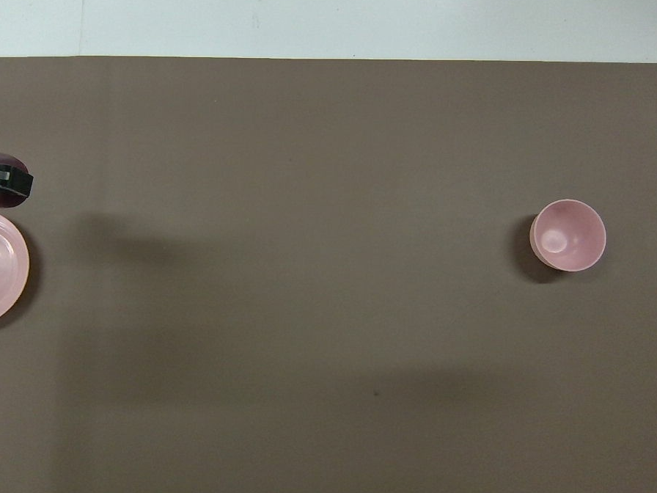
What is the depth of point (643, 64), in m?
0.930
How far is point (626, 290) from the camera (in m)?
0.883
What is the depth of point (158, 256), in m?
0.883
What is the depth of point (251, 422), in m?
0.843
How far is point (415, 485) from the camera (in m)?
0.827
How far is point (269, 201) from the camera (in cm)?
89.1
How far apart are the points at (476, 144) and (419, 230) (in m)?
0.193
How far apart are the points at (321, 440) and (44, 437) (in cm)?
45.5
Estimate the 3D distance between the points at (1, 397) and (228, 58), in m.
0.707
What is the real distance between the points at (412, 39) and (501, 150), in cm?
26.6
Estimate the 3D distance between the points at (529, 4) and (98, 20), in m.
0.816
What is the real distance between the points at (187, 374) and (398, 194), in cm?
48.5
